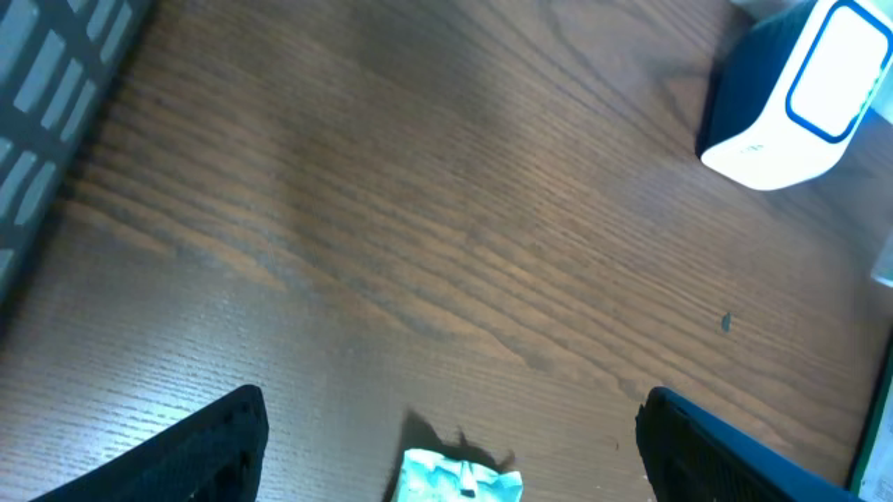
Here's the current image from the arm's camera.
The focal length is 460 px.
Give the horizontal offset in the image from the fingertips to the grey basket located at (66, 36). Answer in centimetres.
left: 12.6 centimetres
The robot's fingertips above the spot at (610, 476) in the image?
yes
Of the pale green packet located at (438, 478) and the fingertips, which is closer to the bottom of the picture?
the pale green packet located at (438, 478)
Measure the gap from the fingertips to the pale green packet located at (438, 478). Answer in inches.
7.6 inches
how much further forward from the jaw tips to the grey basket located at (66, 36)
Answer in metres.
0.094 metres
